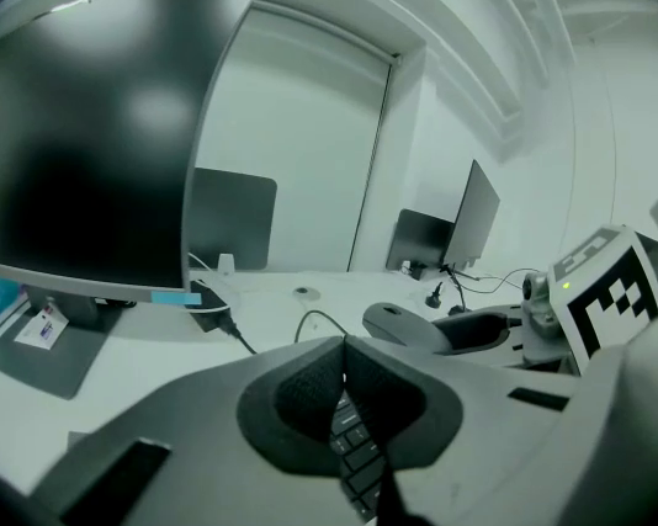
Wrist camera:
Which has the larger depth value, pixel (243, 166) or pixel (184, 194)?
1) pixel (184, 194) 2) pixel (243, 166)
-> 2
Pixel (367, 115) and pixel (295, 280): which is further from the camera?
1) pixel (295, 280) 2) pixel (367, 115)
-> 2
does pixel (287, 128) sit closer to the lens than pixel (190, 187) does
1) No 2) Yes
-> 1
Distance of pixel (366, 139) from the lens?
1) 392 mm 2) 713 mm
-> 2
